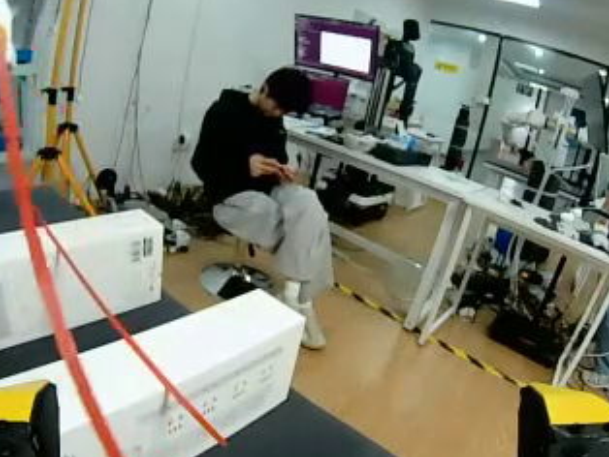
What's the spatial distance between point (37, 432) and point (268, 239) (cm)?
161.2cm
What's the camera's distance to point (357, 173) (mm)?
3305mm
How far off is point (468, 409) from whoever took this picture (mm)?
1484mm
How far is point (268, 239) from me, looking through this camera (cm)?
167.5cm
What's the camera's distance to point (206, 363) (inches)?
11.1in
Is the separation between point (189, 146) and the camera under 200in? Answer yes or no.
yes
